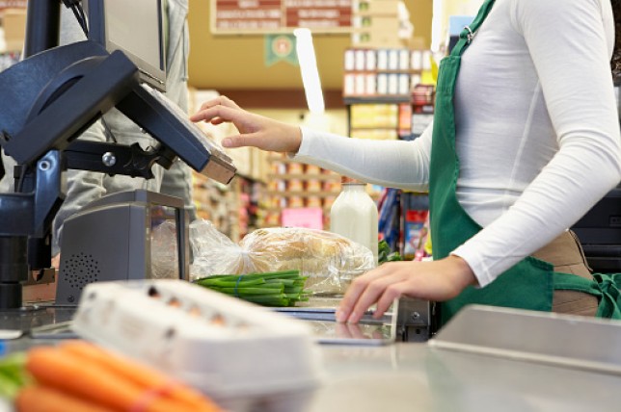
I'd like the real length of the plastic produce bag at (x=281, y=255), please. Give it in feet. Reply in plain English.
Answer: 1.2 ft.
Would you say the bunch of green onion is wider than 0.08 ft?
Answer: yes
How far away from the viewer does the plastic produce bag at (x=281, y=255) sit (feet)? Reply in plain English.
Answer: I'd estimate 7.9 ft.
